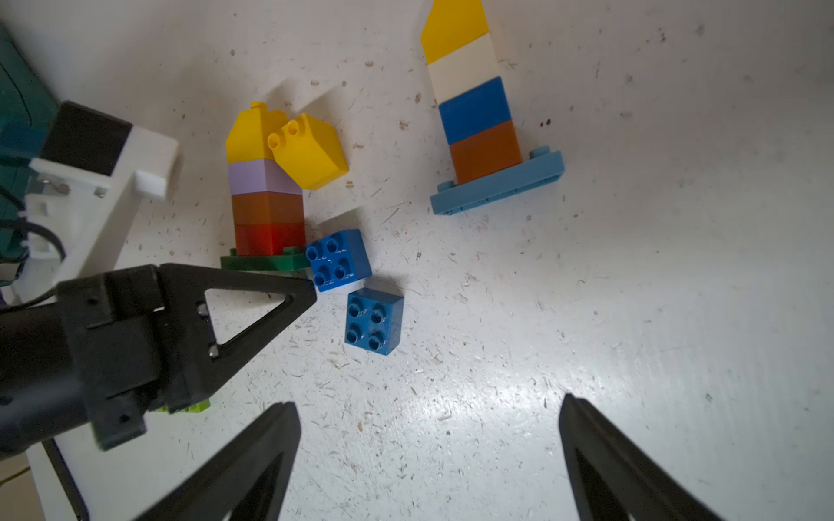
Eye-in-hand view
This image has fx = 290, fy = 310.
<question>What does the yellow brick near column 305, row 147 measure across?
[a] 4.1 cm [b] 2.9 cm [c] 5.8 cm [d] 2.1 cm</question>
<answer>a</answer>
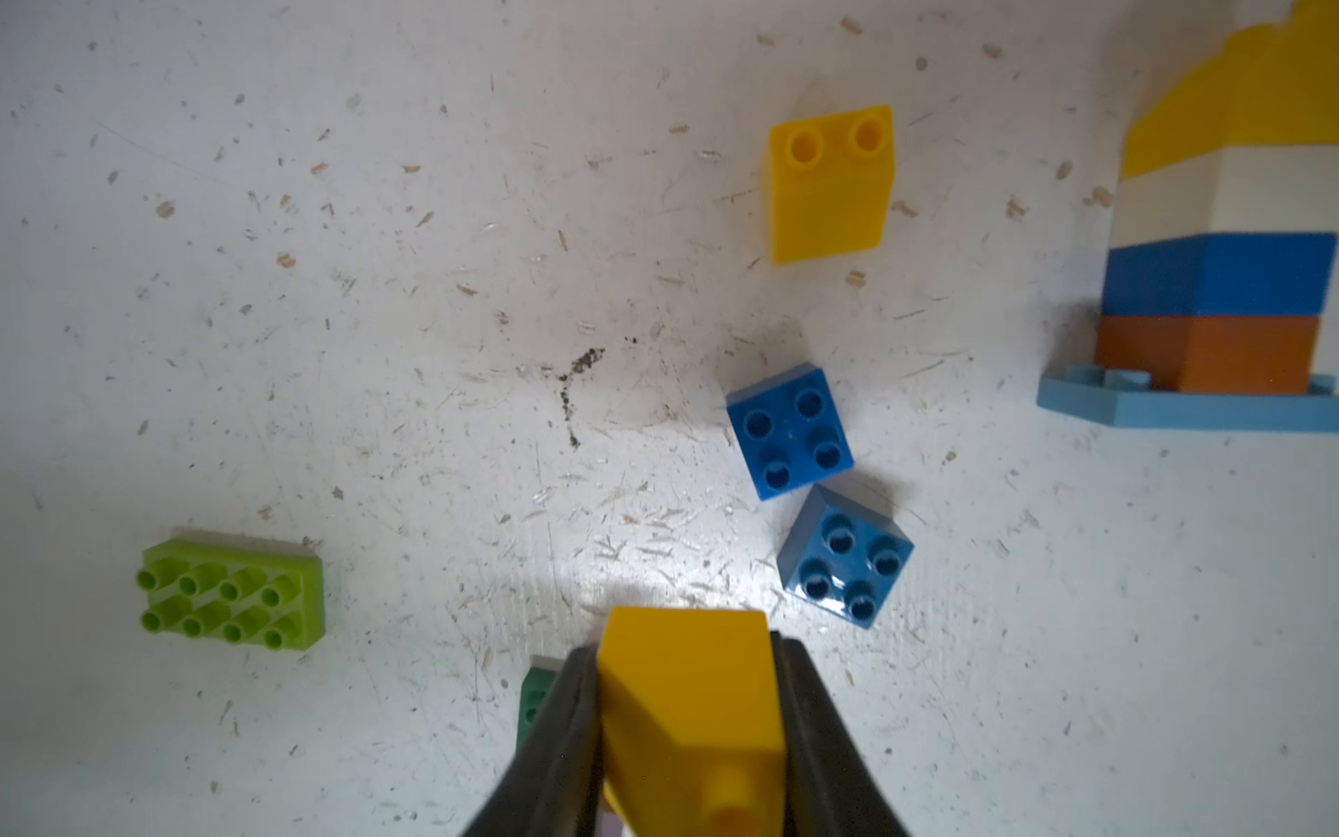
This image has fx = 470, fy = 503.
<question>What does the blue brick near column 783, row 411 measure across?</question>
<answer>3.1 cm</answer>
